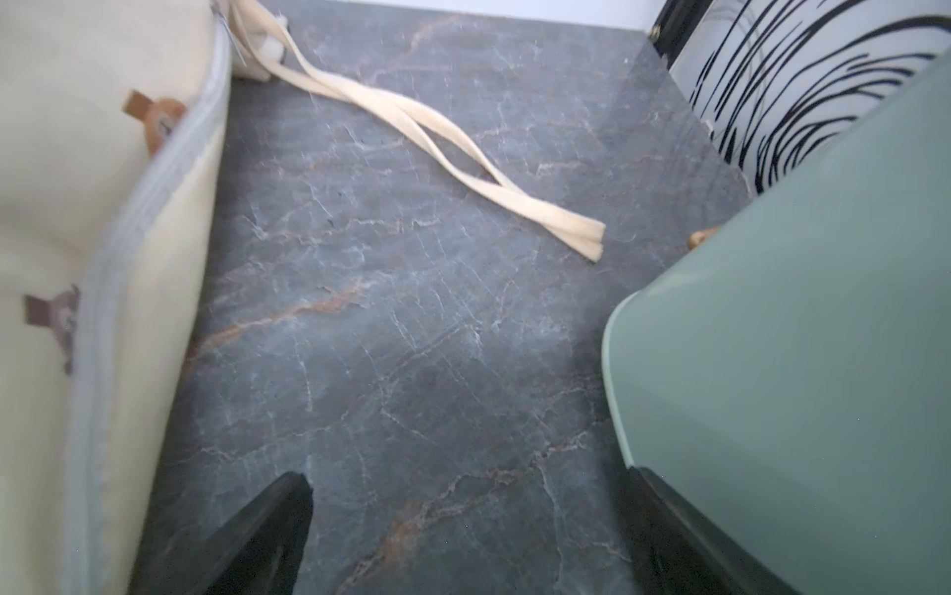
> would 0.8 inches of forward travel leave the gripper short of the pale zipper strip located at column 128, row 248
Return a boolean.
true
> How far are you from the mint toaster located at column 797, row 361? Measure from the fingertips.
8.7 centimetres in a straight line.
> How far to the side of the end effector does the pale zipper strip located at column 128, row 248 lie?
12.3 centimetres left to line up with the pale zipper strip located at column 128, row 248.
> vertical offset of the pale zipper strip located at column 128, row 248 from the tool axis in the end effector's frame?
The up/down move of the end effector in its own frame that lines it up with the pale zipper strip located at column 128, row 248 is 4.9 centimetres up.
